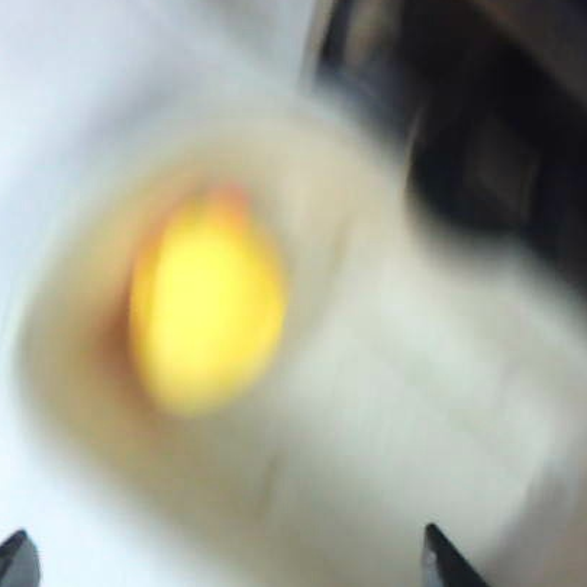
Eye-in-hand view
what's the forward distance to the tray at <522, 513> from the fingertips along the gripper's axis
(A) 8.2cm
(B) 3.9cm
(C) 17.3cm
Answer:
A
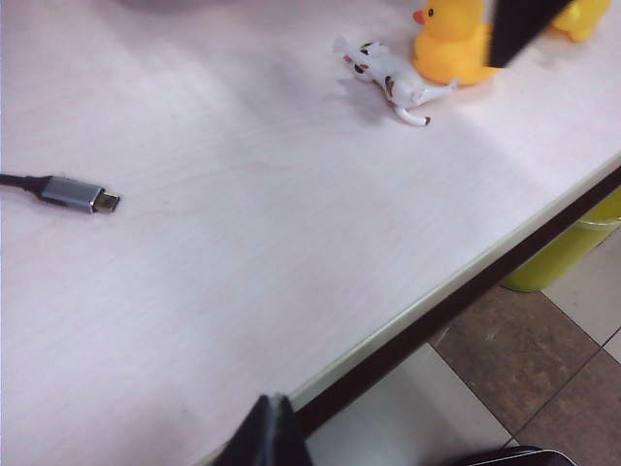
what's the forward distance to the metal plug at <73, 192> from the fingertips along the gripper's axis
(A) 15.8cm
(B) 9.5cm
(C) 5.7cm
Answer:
B
